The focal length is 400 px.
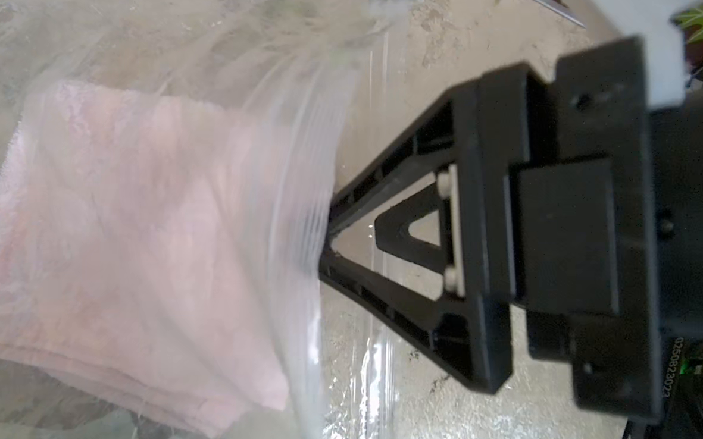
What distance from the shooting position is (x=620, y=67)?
0.074 m

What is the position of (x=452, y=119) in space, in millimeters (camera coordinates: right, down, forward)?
(23, -21, 97)

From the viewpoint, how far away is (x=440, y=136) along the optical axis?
10.0cm

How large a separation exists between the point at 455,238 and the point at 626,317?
0.036 meters

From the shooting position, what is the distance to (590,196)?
0.076 metres

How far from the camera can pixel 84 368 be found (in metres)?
0.191

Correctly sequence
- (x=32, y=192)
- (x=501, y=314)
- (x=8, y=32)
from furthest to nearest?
(x=8, y=32) > (x=32, y=192) > (x=501, y=314)

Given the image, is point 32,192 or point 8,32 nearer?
point 32,192

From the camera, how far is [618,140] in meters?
0.074

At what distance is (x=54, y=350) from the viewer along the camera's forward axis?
19.2cm

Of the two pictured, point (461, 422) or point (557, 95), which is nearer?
point (557, 95)

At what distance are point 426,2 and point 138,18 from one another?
0.780 ft

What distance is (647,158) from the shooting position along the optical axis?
0.236 feet

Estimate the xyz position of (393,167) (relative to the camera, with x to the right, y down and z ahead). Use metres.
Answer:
(0.011, -0.013, 0.114)

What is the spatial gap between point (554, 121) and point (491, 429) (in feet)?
0.692

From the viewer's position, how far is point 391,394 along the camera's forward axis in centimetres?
23.5

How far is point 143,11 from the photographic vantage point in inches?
12.41

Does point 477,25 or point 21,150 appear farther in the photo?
point 477,25

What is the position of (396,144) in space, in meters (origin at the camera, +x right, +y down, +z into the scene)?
(0.012, -0.018, 0.109)

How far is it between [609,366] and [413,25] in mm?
328

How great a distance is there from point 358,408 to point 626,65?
0.207 meters

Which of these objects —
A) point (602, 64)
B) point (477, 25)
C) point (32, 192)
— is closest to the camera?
point (602, 64)
